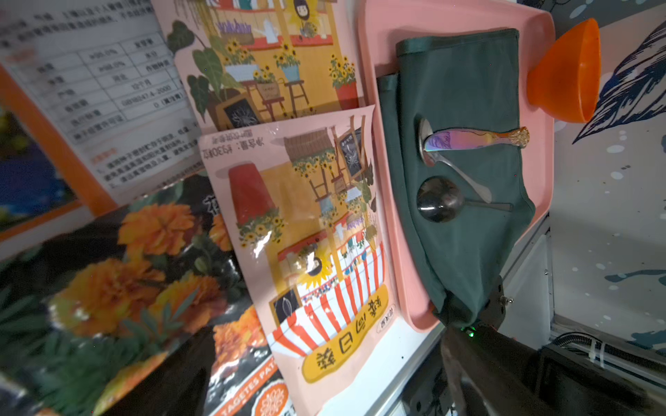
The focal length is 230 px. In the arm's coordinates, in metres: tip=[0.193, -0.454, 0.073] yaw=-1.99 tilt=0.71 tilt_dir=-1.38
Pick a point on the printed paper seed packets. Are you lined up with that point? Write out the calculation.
Printed paper seed packets: pixel (309, 245)
Spot straight below the gripper: (281, 291)
Error right in the image ≈ 0.019 m
Error up in the image ≈ 0.022 m
Image right, in the arm's axes = (cos(yaw), sin(yaw)) = (cos(-1.99), sin(-1.99)) = (-0.407, -0.913)
Image up, in the arm's axes = (-sin(yaw), cos(yaw)) = (0.913, -0.407)
Move = error right × image right + error up × image up = 0.019 × (-0.407, -0.913) + 0.022 × (0.913, -0.407) = (0.012, -0.026) m
New position = tip + move = (0.193, -0.454) + (0.012, -0.026) = (0.205, -0.480) m
Length of the move = √(0.012² + (-0.026)²) = 0.029 m
Lined up (within 0.02 m)? 0.029 ≥ 0.02, so no
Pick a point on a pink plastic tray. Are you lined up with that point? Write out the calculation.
Pink plastic tray: pixel (378, 36)
Spot straight below the gripper: (281, 291)
Error right in the image ≈ 0.078 m
Error up in the image ≈ 0.154 m
Image right, in the arm's axes = (cos(yaw), sin(yaw)) = (cos(-1.99), sin(-1.99)) = (-0.407, -0.913)
Image up, in the arm's axes = (-sin(yaw), cos(yaw)) = (0.913, -0.407)
Move = error right × image right + error up × image up = 0.078 × (-0.407, -0.913) + 0.154 × (0.913, -0.407) = (0.109, -0.134) m
New position = tip + move = (0.193, -0.454) + (0.109, -0.134) = (0.302, -0.588) m
Length of the move = √(0.109² + (-0.134)²) = 0.173 m
Lined up (within 0.02 m)? 0.173 ≥ 0.02, so no
